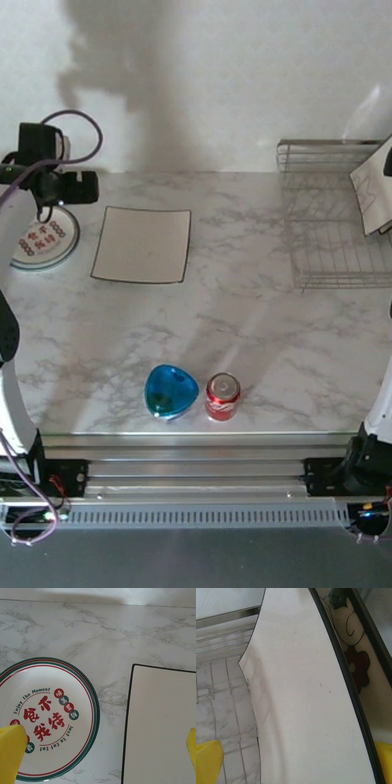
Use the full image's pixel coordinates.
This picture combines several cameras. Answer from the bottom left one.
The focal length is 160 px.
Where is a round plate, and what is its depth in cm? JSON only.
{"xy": [36, 718], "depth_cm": 25.8}
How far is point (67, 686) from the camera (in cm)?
26.7
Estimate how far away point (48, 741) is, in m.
0.25
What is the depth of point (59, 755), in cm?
24.5
